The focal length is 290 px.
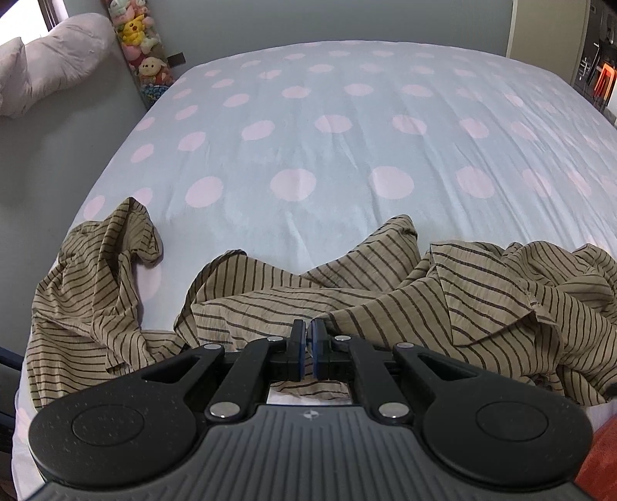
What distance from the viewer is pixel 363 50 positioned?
73.9 centimetres

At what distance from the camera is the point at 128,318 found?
28.1 centimetres

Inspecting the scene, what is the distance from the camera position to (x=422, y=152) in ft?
1.357

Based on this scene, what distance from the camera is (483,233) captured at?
320 mm

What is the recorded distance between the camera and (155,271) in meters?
0.344

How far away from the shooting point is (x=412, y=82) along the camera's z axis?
57.3cm

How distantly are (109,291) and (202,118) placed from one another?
45.1 cm

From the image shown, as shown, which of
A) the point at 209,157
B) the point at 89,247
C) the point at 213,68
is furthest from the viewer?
the point at 213,68

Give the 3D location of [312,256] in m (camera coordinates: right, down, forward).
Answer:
(0.000, 0.000, 0.329)

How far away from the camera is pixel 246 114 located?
0.540 metres

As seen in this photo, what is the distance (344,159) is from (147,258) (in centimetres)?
31.7

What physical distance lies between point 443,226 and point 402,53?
735mm

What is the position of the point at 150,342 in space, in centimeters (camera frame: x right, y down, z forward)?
(-17.2, 9.1, 25.9)

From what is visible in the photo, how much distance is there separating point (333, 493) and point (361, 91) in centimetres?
66.2

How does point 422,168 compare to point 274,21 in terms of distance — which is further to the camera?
point 274,21

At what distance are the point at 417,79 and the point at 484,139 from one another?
0.277 metres

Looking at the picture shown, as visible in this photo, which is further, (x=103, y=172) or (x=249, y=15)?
(x=249, y=15)

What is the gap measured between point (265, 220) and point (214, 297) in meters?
0.133

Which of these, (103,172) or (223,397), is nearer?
(223,397)

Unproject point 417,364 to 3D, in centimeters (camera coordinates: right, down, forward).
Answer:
(3.1, 3.2, 7.7)

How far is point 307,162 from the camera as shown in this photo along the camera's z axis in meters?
0.422

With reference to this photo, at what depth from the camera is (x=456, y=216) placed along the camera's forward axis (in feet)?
1.109

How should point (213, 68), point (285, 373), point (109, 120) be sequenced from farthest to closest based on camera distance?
1. point (109, 120)
2. point (213, 68)
3. point (285, 373)
